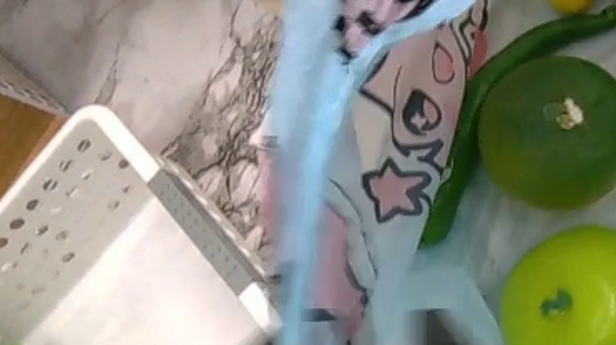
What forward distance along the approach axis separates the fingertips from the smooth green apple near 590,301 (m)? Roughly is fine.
It's 0.07 m.
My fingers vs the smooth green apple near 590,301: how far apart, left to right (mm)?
84 mm to the right.
